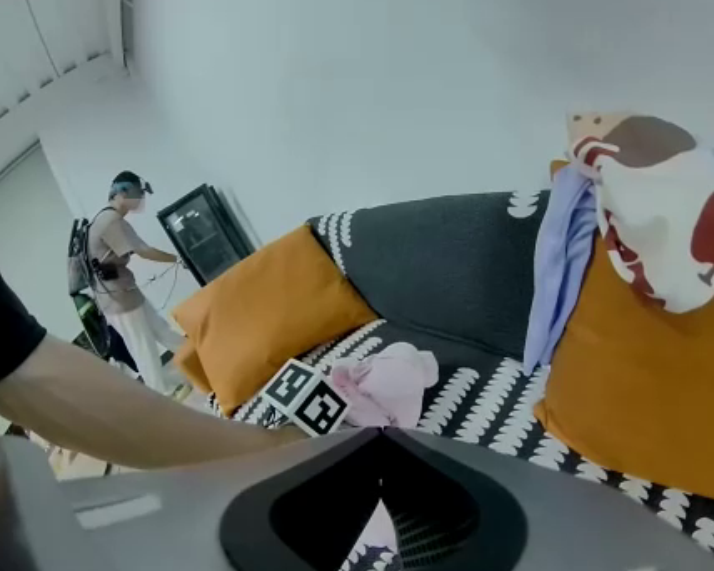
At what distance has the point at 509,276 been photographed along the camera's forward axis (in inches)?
15.02

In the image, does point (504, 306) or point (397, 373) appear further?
point (504, 306)

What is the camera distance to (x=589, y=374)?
8.24 inches

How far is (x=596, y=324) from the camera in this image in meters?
0.195

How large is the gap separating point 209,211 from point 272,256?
3.283ft

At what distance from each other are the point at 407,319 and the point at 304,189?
0.562 meters

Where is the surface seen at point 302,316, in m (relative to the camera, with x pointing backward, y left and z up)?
(-0.671, 0.146, -0.081)

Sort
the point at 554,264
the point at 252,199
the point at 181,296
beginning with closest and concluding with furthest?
the point at 554,264
the point at 252,199
the point at 181,296

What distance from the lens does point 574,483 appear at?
0.044m

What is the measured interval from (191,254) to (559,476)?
1.784m

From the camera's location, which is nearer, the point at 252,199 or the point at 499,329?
the point at 499,329

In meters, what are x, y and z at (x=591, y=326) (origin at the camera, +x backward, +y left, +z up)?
(-0.201, -0.249, -0.038)

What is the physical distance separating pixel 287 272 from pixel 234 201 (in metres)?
1.018

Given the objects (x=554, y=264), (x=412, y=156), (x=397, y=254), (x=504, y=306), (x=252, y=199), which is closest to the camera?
(x=554, y=264)

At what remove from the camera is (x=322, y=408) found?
0.278 m

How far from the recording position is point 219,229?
145.6cm

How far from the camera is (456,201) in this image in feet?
1.466

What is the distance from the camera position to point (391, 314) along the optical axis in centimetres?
68.2

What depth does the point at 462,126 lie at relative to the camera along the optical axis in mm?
381

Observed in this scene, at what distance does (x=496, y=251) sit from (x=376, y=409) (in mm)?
322

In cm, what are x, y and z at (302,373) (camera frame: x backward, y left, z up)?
(-29.6, 6.8, -10.6)

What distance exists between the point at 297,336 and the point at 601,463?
2.217ft

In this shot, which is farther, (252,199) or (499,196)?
(252,199)
